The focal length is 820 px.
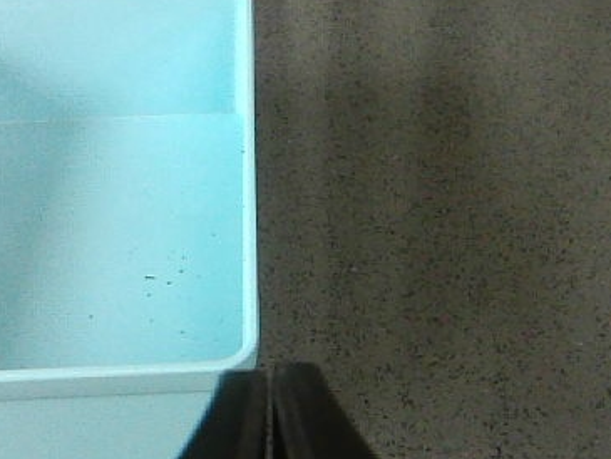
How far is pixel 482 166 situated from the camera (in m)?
0.534

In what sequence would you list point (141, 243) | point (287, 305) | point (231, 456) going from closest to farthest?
1. point (231, 456)
2. point (287, 305)
3. point (141, 243)

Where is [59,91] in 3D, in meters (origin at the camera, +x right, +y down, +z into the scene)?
(-0.171, -0.096, 0.568)

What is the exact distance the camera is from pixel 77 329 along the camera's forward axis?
1.424 ft

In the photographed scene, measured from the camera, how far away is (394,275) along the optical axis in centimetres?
46.2

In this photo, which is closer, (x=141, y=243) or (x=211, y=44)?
(x=141, y=243)

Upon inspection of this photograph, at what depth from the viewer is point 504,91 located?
0.597 meters

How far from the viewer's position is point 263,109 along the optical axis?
59.3cm

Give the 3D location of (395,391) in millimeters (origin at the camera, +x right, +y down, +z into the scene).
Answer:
(44, 79, 404)

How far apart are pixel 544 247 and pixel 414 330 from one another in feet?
0.332

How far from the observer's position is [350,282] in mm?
460

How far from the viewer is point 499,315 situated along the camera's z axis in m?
0.438

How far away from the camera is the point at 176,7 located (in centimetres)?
53.0

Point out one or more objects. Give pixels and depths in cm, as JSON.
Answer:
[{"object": "box", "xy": [5, 451], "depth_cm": 31.8}]

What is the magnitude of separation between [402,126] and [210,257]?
180 mm

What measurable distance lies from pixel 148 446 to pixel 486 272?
0.224m

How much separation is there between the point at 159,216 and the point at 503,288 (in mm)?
207

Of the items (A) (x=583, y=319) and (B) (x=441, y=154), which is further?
(B) (x=441, y=154)
